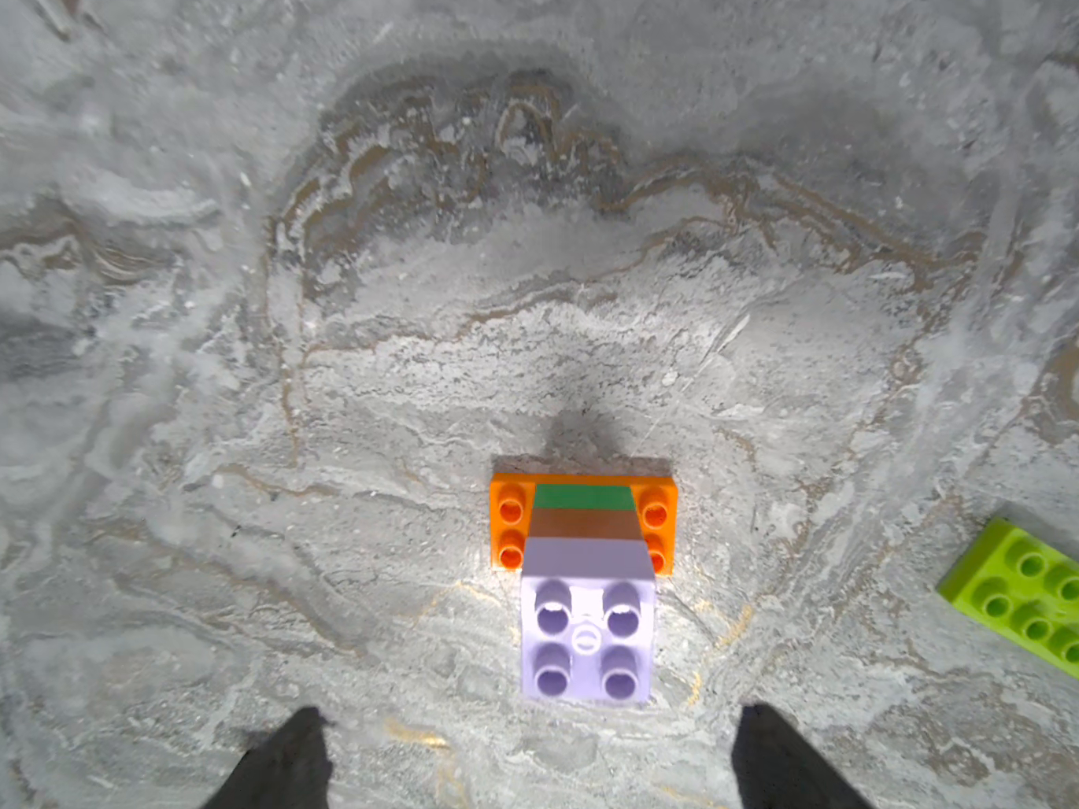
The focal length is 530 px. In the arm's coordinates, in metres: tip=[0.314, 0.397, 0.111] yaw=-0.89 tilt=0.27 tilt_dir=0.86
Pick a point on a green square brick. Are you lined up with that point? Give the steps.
Green square brick: at (582, 496)
Spot straight below the gripper: (548, 647)
Offset right in the image: about 0.008 m
Offset up in the image: about 0.018 m
Image right, in the arm's axes = (cos(yaw), sin(yaw)) = (cos(-0.89), sin(-0.89)) = (0.629, -0.777)
Image up, in the arm's axes = (-sin(yaw), cos(yaw)) = (0.777, 0.629)
Move = offset right * image right + offset up * image up = 0.008 * (0.629, -0.777) + 0.018 * (0.777, 0.629) = (0.019, 0.005) m
New position = tip + move = (0.314, 0.397) + (0.019, 0.005) = (0.333, 0.402) m
Length of the move = sqrt(0.019^2 + 0.005^2) = 0.01965 m
Lined up (within 0.02 m)? 0.01965 < 0.02, so yes
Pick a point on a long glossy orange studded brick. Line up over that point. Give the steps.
Long glossy orange studded brick: at (508, 515)
Spot straight below the gripper: (548, 647)
Offset right in the image: about -0.016 m
Offset up in the image: about 0.009 m
Image right, in the arm's axes = (cos(yaw), sin(yaw)) = (cos(-0.89), sin(-0.89)) = (0.629, -0.777)
Image up, in the arm's axes = (-sin(yaw), cos(yaw)) = (0.777, 0.629)
Move = offset right * image right + offset up * image up = -0.016 * (0.629, -0.777) + 0.009 * (0.777, 0.629) = (-0.003, 0.018) m
New position = tip + move = (0.314, 0.397) + (-0.003, 0.018) = (0.311, 0.415) m
Length of the move = sqrt((-0.003)^2 + 0.018^2) = 0.018 m
Lined up to begin with (within 0.02 m)? 0.018 < 0.02, so yes
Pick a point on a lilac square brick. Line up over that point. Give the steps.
Lilac square brick: at (586, 631)
Spot straight below the gripper: (548, 647)
Offset right in the image: about 0.009 m
Offset up in the image: about 0.003 m
Image right, in the arm's axes = (cos(yaw), sin(yaw)) = (cos(-0.89), sin(-0.89)) = (0.629, -0.777)
Image up, in the arm's axes = (-sin(yaw), cos(yaw)) = (0.777, 0.629)
Move = offset right * image right + offset up * image up = 0.009 * (0.629, -0.777) + 0.003 * (0.777, 0.629) = (0.008, -0.005) m
New position = tip + move = (0.314, 0.397) + (0.008, -0.005) = (0.322, 0.392) m
Length of the move = sqrt(0.008^2 + (-0.005)^2) = 0.009 m
Lined up to begin with (within 0.02 m)? 0.009 < 0.02, so yes
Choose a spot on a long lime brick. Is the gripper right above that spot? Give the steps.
Long lime brick: at (1054, 607)
Spot straight below the gripper: (548, 647)
Offset right in the image: about 0.168 m
Offset up in the image: about -0.019 m (measured parallel to the ground, though from here the point appears above the landing spot)
Image right, in the arm's axes = (cos(yaw), sin(yaw)) = (cos(-0.89), sin(-0.89)) = (0.629, -0.777)
Image up, in the arm's axes = (-sin(yaw), cos(yaw)) = (0.777, 0.629)
Move = offset right * image right + offset up * image up = 0.168 * (0.629, -0.777) + (-0.019) * (0.777, 0.629) = (0.091, -0.142) m
New position = tip + move = (0.314, 0.397) + (0.091, -0.142) = (0.405, 0.255) m
Length of the move = sqrt(0.091^2 + (-0.142)^2) = 0.169 m
Lined up (within 0.02 m)? 0.169 >= 0.02, so no
